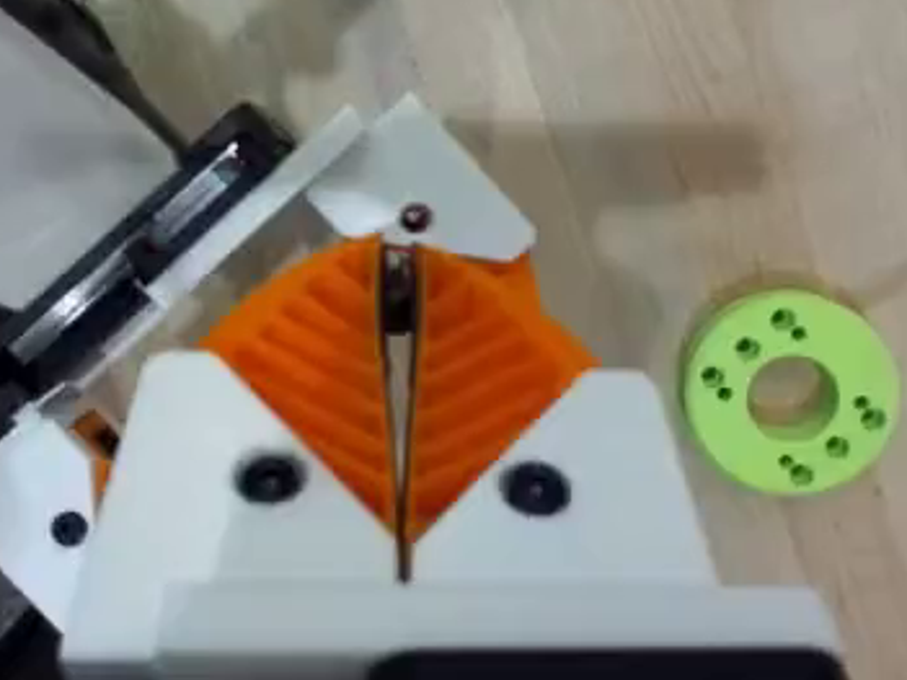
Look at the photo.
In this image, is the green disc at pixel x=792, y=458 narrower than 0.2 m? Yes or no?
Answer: Yes.
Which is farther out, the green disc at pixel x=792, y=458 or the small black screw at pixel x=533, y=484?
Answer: The green disc.
